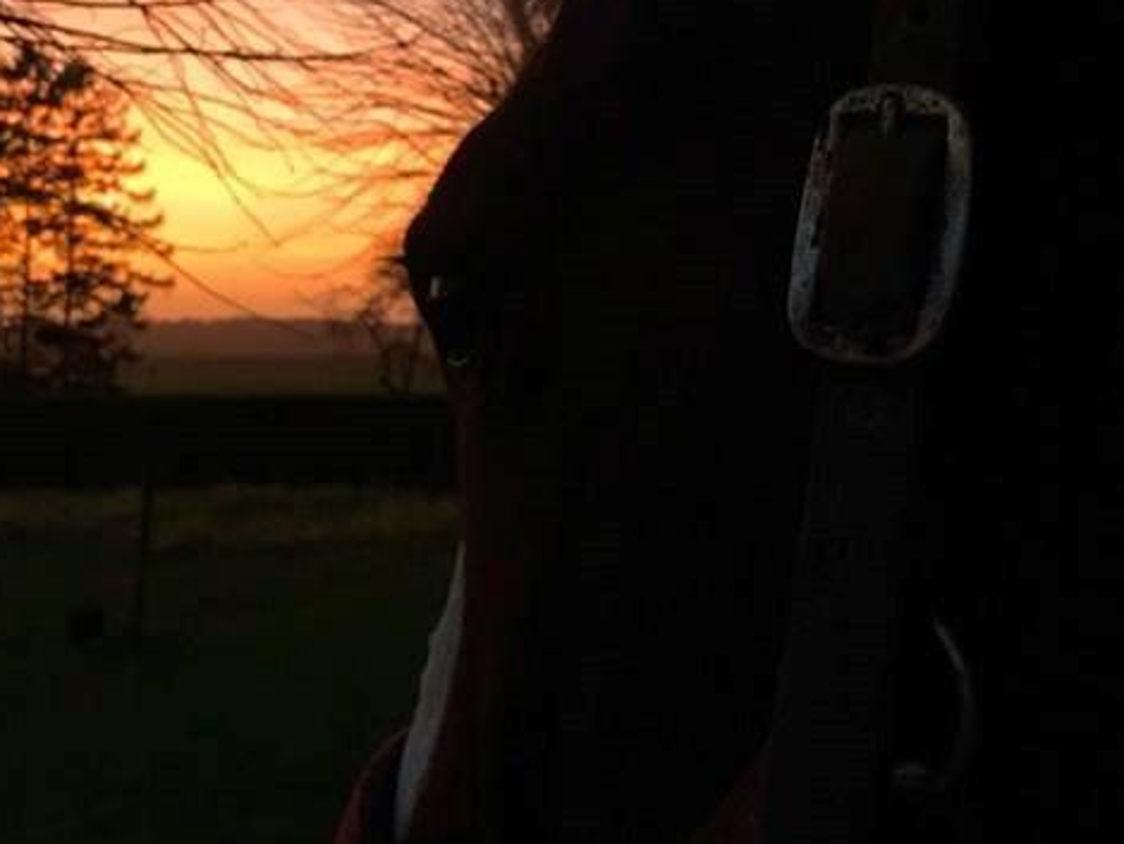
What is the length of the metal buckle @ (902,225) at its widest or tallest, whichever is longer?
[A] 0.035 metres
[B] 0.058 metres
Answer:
[B]
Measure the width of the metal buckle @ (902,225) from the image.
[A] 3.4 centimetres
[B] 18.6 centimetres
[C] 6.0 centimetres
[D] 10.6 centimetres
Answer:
[A]
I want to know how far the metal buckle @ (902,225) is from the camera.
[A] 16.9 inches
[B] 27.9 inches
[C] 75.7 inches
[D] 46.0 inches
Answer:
[B]
